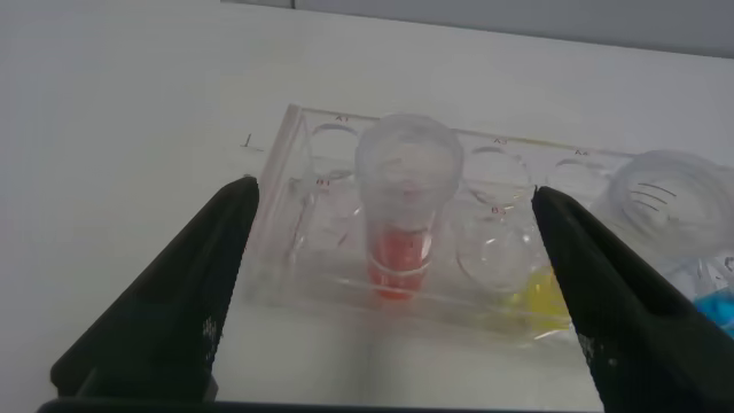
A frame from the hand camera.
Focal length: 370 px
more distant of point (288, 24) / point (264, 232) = point (288, 24)
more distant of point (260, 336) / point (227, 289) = point (260, 336)
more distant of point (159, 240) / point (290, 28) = point (290, 28)
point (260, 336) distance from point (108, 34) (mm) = 316
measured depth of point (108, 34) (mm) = 334
